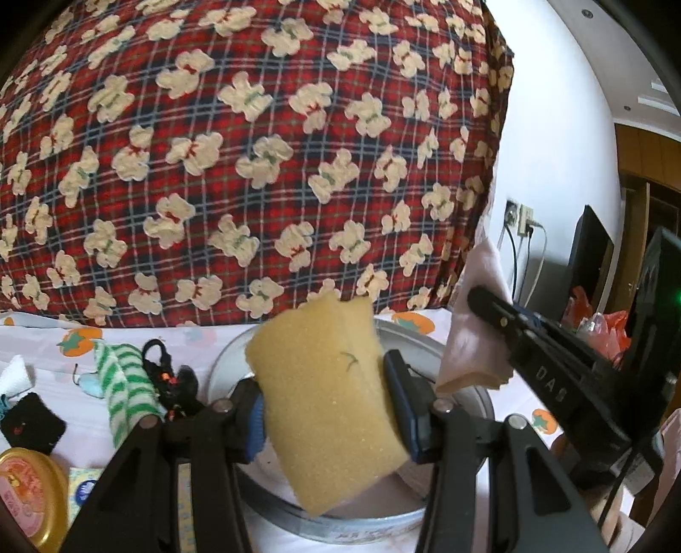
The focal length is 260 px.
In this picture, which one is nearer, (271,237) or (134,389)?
(134,389)

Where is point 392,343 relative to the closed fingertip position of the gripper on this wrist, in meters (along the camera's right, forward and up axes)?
(0.082, 0.217, -0.038)

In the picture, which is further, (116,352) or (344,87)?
(344,87)

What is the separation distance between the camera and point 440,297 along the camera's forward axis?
21.83 inches

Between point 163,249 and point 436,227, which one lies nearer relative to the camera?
point 163,249

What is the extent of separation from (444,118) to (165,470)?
59.2 centimetres

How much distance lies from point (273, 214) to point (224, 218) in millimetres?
71

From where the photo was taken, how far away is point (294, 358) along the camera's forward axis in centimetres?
8.6

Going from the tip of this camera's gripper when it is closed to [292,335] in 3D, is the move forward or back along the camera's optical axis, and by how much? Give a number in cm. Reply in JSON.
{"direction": "back", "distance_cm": 4.0}

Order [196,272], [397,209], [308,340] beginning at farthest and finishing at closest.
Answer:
1. [397,209]
2. [196,272]
3. [308,340]

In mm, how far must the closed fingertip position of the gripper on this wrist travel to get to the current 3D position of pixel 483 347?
98

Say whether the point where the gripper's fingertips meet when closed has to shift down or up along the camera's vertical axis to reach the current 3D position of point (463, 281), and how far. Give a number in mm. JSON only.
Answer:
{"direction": "up", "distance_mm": 42}

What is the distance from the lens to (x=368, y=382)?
0.085 metres

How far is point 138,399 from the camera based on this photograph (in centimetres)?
16.7

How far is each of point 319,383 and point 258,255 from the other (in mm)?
318

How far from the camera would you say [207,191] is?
0.291 metres

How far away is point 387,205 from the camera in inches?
16.61

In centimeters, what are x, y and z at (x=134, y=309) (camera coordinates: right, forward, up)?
(-30.9, 31.8, -2.8)

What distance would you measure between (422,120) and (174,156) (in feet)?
1.313

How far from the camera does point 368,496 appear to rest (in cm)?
15.9

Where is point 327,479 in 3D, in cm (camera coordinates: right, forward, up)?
(-0.2, 6.8, -6.1)

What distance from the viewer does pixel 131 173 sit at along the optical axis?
23.7 centimetres

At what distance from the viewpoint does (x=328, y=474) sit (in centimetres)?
6.9

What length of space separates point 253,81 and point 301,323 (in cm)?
34.8

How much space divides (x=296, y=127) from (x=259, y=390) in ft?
1.078

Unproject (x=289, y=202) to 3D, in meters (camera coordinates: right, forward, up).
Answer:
(-0.061, 0.350, 0.125)

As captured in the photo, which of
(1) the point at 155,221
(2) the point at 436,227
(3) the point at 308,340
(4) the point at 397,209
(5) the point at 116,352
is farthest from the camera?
(2) the point at 436,227
